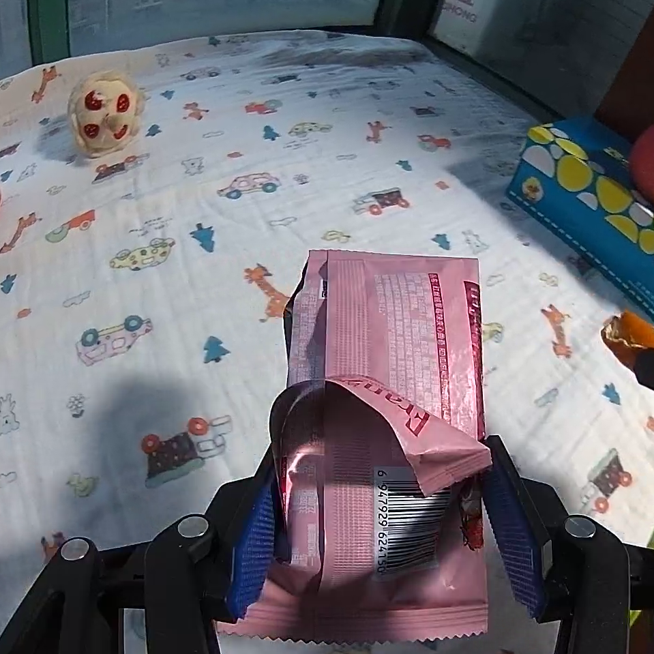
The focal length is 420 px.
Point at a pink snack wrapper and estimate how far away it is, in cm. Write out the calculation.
Pixel: (348, 570)
Edges: (272, 442), (489, 455)
Span in the image = √((489 - 272)² + (455 - 442)²) = 217 px
Real span ≈ 5.6 cm
Distance from the camera = focal length × real span / span in the image = 420 × 5.6 / 217 = 10.8 cm
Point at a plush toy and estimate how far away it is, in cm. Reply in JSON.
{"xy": [106, 102], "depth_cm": 26.9}
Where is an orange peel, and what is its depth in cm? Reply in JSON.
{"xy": [625, 333], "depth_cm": 18.9}
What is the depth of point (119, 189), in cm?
29.4
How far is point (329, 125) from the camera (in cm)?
41.4
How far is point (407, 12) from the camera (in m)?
0.625
